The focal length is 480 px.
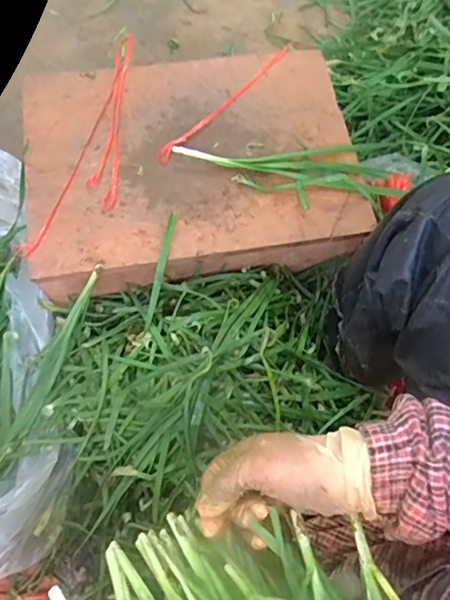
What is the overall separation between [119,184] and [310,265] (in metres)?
0.304

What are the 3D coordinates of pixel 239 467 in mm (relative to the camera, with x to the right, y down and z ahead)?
(10, 123, 350)

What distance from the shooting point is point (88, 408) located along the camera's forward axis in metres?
0.607

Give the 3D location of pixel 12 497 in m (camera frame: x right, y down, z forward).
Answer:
(-0.245, 0.228, 0.553)

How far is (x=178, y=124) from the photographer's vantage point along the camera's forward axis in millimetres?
680

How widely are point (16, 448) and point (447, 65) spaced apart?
925 millimetres

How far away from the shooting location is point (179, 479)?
0.561m

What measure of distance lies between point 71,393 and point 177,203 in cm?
28.3

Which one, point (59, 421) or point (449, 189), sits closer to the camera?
point (449, 189)

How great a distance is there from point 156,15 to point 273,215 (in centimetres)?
78.2

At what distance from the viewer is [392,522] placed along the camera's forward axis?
0.356 m

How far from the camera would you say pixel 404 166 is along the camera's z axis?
2.514 feet

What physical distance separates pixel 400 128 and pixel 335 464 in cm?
76.3

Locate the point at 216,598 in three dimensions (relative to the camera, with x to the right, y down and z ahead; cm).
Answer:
(-0.6, 21.0, 33.7)

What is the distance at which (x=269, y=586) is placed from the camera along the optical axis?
1.199ft

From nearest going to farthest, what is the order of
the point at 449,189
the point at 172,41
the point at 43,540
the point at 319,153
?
the point at 449,189 → the point at 43,540 → the point at 319,153 → the point at 172,41

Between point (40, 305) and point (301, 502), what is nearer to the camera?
point (301, 502)

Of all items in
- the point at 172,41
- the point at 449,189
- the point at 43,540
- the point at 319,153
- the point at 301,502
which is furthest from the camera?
the point at 172,41

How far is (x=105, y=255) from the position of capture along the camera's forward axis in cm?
60.3

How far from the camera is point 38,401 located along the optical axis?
0.634 meters

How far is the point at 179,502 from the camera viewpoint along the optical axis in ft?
1.863

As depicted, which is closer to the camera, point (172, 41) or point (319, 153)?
point (319, 153)

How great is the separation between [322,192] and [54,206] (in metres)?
0.355
